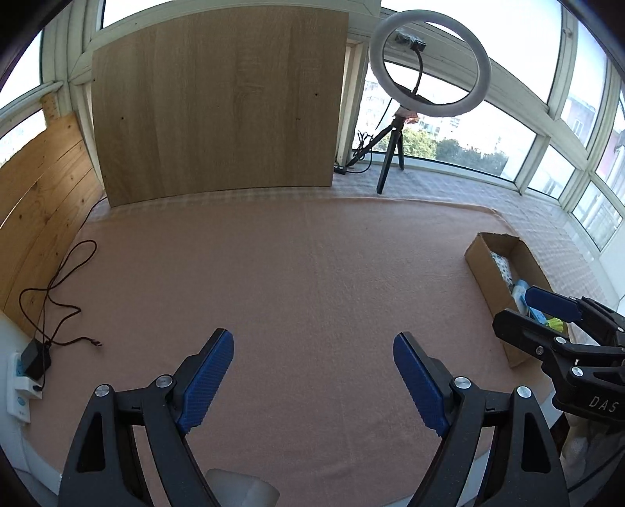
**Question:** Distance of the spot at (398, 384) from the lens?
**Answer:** 10.2in.

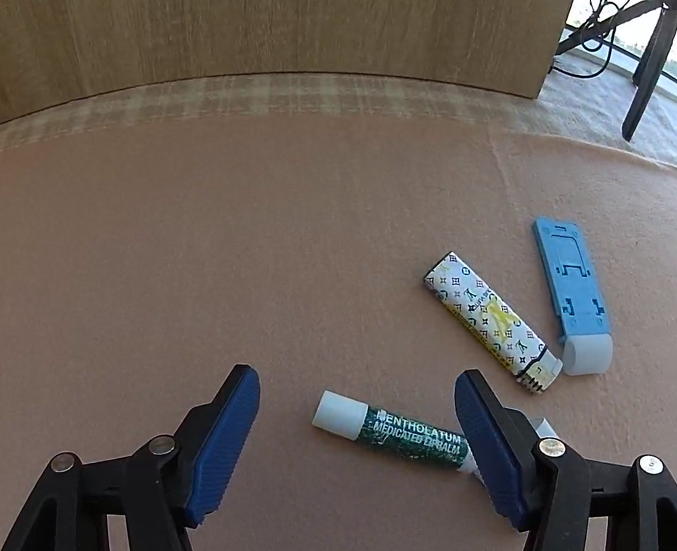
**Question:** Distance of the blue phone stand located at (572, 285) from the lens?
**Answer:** 6.9in.

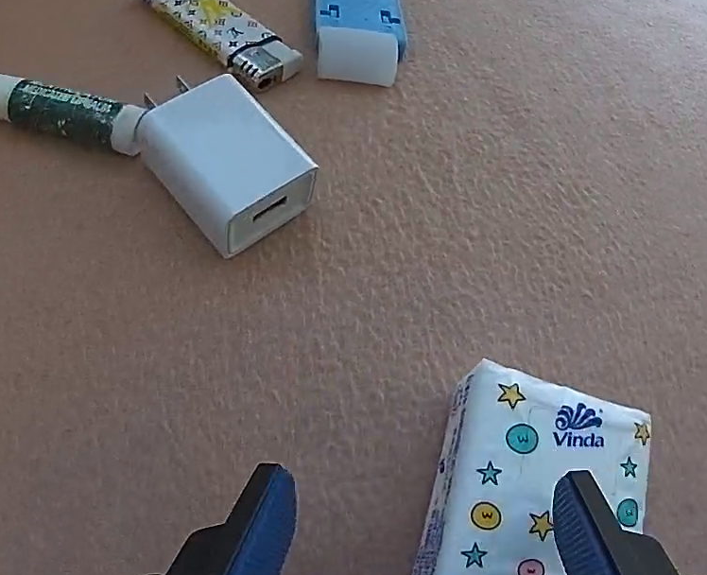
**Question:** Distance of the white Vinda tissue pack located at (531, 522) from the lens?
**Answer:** 4.8in.

